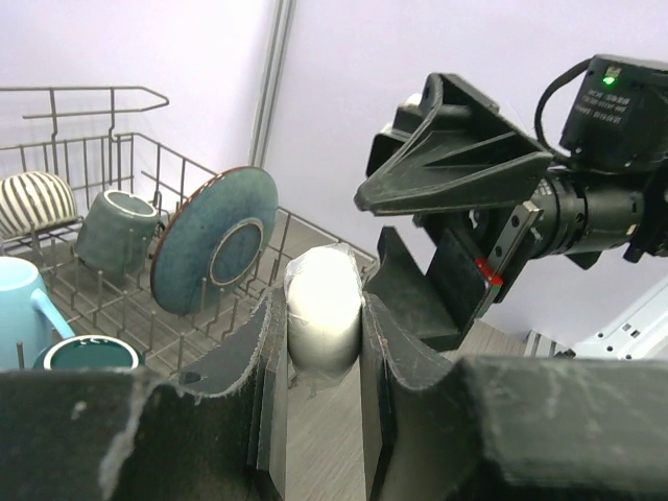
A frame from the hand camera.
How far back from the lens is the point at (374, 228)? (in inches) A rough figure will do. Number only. 35
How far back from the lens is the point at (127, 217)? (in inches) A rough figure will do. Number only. 20
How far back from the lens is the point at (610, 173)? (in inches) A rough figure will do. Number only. 10
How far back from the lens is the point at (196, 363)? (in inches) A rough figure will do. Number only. 3
